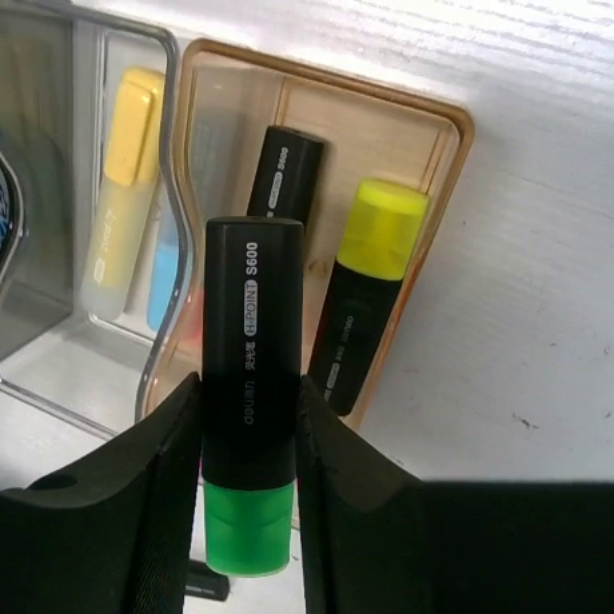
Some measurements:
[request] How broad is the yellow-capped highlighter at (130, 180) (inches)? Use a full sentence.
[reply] A gripper closing on the yellow-capped highlighter at (130, 180) needs an opening of about 0.9 inches.
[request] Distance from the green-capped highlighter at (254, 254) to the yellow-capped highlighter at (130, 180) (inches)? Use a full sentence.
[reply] distance from the yellow-capped highlighter at (130, 180) to the green-capped highlighter at (254, 254) is roughly 4.4 inches
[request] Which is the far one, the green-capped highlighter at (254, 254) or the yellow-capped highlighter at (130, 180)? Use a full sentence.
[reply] Of the green-capped highlighter at (254, 254) and the yellow-capped highlighter at (130, 180), the camera is farther from the yellow-capped highlighter.
